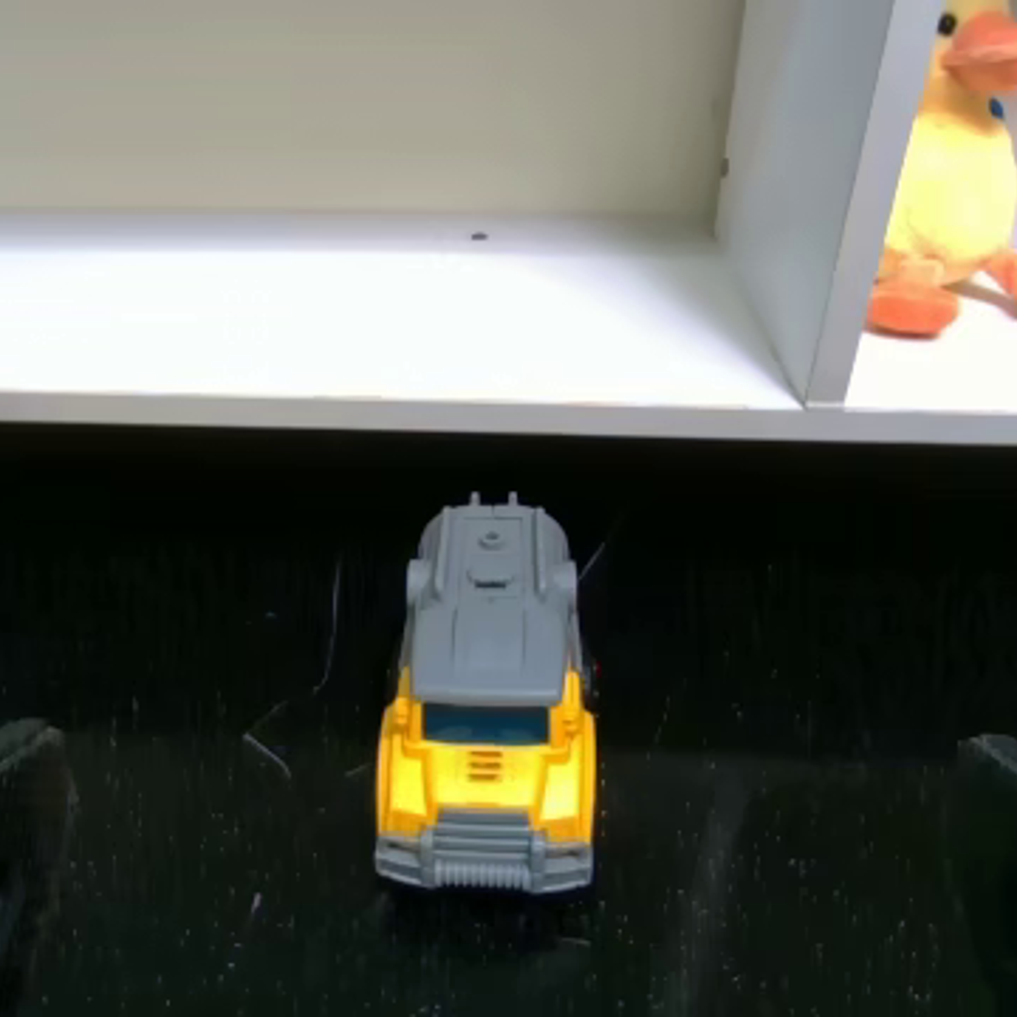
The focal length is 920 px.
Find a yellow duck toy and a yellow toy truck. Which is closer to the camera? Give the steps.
Yellow duck toy: at (959, 199), depth: about 34.0 cm
Yellow toy truck: at (487, 738), depth: about 23.3 cm
Depths: 23.3 < 34.0
Closer to the camera: yellow toy truck
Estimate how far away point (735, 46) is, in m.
0.408
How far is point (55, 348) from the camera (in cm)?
33.4
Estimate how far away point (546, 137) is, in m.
0.437
